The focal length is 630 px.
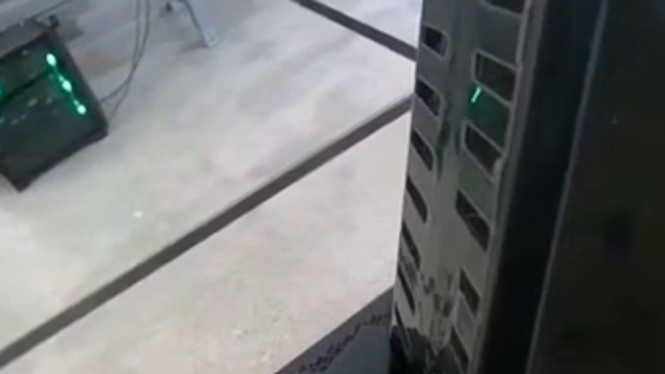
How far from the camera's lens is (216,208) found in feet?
7.197

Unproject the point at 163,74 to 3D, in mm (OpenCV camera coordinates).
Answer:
(-792, -520, 3006)

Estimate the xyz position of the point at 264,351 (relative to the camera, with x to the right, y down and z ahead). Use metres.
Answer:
(-0.185, 0.450, 1.679)

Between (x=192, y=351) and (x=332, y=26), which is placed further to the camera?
(x=332, y=26)

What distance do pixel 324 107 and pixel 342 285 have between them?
0.918 m

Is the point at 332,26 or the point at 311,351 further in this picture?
the point at 332,26

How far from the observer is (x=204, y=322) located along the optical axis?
1810 mm

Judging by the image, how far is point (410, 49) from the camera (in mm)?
2675

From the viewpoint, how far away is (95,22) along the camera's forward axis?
3488mm

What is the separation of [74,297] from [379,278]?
1009 mm

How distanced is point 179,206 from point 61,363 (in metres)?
0.671

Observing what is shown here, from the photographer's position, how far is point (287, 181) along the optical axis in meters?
2.215

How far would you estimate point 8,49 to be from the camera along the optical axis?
2.411 m

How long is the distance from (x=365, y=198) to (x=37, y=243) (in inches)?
47.95

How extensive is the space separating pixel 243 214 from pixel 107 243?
19.66 inches

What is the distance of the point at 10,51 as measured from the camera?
7.872 ft

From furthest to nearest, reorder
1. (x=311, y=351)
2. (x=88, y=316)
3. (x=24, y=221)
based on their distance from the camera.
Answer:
1. (x=24, y=221)
2. (x=88, y=316)
3. (x=311, y=351)

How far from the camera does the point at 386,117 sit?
2.357 meters

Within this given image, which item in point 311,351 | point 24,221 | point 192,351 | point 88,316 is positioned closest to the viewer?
point 311,351

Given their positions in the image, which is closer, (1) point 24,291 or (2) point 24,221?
(1) point 24,291

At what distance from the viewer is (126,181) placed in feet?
8.005

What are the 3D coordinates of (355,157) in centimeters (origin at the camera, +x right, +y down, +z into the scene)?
(8.1, -9.7, 222.2)

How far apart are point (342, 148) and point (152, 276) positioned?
795mm
